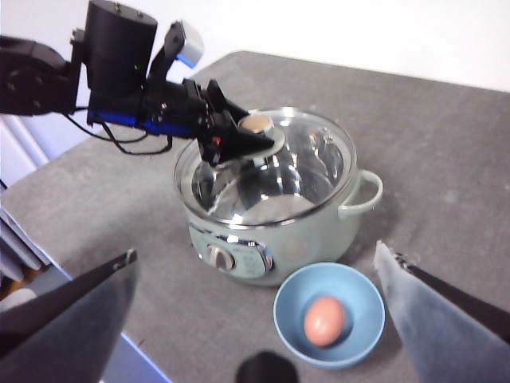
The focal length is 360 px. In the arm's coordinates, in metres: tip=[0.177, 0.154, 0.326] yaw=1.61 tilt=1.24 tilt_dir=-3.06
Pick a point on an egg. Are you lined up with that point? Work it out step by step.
Egg: at (323, 319)
Spot straight below the gripper: below the image
Gap right in the image ≈ 0.038 m
Gap up in the image ≈ 0.130 m
Image right, in the arm's axes = (cos(yaw), sin(yaw)) = (cos(1.61), sin(1.61)) = (-0.039, 0.999)
Image up, in the arm's axes = (-sin(yaw), cos(yaw)) = (-0.999, -0.039)
Move = gap right × image right + gap up × image up = 0.038 × (-0.039, 0.999) + 0.130 × (-0.999, -0.039) = (-0.131, 0.033) m
New position = tip + move = (0.177, 0.154) + (-0.131, 0.033) = (0.046, 0.187) m
Length of the move = √((-0.131)² + 0.033²) = 0.135 m
Lined up (within 0.02 m)? 0.135 ≥ 0.02, so no
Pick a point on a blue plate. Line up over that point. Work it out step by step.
Blue plate: at (287, 319)
Spot straight below the gripper: below the image
Gap right in the image ≈ -0.004 m
Gap up in the image ≈ 0.137 m
Image right, in the arm's axes = (cos(yaw), sin(yaw)) = (cos(1.61), sin(1.61)) = (-0.039, 0.999)
Image up, in the arm's axes = (-sin(yaw), cos(yaw)) = (-0.999, -0.039)
Move = gap right × image right + gap up × image up = -0.004 × (-0.039, 0.999) + 0.137 × (-0.999, -0.039) = (-0.137, -0.009) m
New position = tip + move = (0.177, 0.154) + (-0.137, -0.009) = (0.040, 0.145) m
Length of the move = √((-0.137)² + (-0.009)²) = 0.137 m
Lined up to begin with (within 0.02 m)? 0.137 ≥ 0.02, so no
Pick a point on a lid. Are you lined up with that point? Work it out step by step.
Lid: at (304, 167)
Spot straight below the gripper: below the image
Gap right in the image ≈ 0.038 m
Gap up in the image ≈ 0.366 m
Image right, in the arm's axes = (cos(yaw), sin(yaw)) = (cos(1.61), sin(1.61)) = (-0.039, 0.999)
Image up, in the arm's axes = (-sin(yaw), cos(yaw)) = (-0.999, -0.039)
Move = gap right × image right + gap up × image up = 0.038 × (-0.039, 0.999) + 0.366 × (-0.999, -0.039) = (-0.367, 0.024) m
New position = tip + move = (0.177, 0.154) + (-0.367, 0.024) = (-0.190, 0.178) m
Length of the move = √((-0.367)² + 0.024²) = 0.368 m
Lined up (within 0.02 m)? 0.368 ≥ 0.02, so no
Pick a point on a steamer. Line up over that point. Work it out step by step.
Steamer: at (319, 231)
Spot straight below the gripper: below the image
Gap right in the image ≈ 0.043 m
Gap up in the image ≈ 0.202 m
Image right, in the arm's axes = (cos(yaw), sin(yaw)) = (cos(1.61), sin(1.61)) = (-0.039, 0.999)
Image up, in the arm's axes = (-sin(yaw), cos(yaw)) = (-0.999, -0.039)
Move = gap right × image right + gap up × image up = 0.043 × (-0.039, 0.999) + 0.202 × (-0.999, -0.039) = (-0.203, 0.035) m
New position = tip + move = (0.177, 0.154) + (-0.203, 0.035) = (-0.026, 0.189) m
Length of the move = √((-0.203)² + 0.035²) = 0.206 m
Lined up to begin with (within 0.02 m)? 0.206 ≥ 0.02, so no
